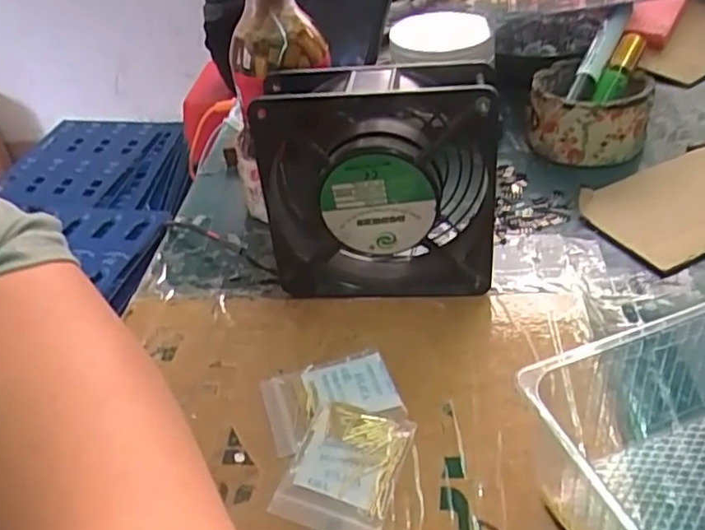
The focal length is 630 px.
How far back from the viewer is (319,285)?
14.51 inches

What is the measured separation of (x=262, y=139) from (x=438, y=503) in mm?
190

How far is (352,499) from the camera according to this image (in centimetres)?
26.1

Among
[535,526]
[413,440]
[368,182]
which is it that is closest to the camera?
[535,526]

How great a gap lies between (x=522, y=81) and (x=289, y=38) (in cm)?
21.5

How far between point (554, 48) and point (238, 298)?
33.4 centimetres

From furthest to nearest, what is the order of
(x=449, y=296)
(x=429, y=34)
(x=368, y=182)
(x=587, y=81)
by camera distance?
(x=429, y=34), (x=587, y=81), (x=449, y=296), (x=368, y=182)

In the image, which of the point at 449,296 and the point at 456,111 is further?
the point at 449,296

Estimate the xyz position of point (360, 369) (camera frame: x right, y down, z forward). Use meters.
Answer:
(0.004, 0.052, 0.314)

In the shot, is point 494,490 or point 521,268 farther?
point 521,268

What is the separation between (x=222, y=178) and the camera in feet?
1.627

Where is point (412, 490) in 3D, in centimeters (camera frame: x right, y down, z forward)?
(2.5, 9.4, 26.4)

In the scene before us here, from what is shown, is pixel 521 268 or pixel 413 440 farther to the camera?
pixel 521 268

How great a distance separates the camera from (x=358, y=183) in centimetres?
31.9

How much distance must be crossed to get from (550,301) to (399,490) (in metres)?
0.143

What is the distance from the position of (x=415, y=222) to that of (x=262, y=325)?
4.05 inches

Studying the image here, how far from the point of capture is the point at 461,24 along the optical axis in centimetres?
52.8

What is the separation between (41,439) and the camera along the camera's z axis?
20.7 centimetres

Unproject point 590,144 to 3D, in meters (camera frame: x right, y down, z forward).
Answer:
(0.163, -0.082, 0.432)

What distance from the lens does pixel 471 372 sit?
12.17 inches

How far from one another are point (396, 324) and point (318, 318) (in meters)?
0.044

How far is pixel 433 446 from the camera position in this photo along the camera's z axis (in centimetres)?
27.8

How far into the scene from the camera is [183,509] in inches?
7.45
